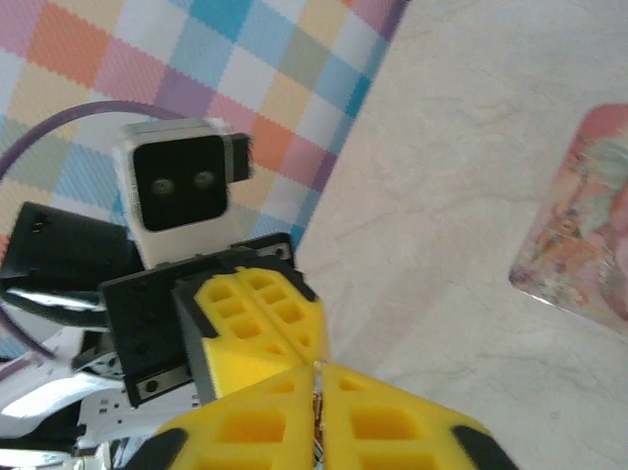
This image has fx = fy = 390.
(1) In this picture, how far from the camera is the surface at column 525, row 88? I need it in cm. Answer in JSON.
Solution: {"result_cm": 50.2}
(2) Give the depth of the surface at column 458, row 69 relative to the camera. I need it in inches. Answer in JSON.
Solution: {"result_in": 23.6}
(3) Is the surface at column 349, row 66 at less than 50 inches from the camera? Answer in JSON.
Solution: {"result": true}
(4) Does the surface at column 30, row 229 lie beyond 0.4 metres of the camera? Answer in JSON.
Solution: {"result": false}
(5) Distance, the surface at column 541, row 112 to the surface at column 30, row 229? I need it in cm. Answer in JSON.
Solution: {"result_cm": 52.5}
